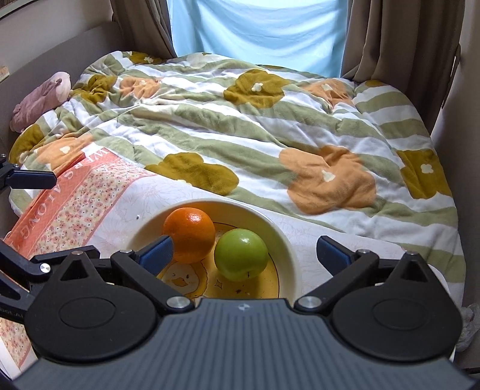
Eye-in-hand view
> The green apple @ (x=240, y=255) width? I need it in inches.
2.2
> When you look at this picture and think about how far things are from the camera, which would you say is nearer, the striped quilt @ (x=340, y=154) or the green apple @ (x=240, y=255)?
green apple
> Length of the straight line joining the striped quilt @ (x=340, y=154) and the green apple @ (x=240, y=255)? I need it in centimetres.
53.4
